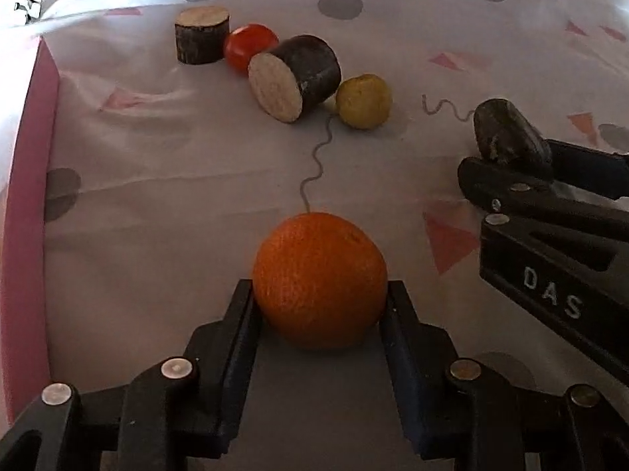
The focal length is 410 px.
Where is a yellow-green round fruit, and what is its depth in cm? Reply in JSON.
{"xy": [364, 101], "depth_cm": 17.6}
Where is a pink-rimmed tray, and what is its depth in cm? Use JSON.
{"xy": [26, 200], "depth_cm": 12.2}
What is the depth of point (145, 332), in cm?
11.7
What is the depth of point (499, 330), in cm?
12.4
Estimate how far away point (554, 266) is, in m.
0.08
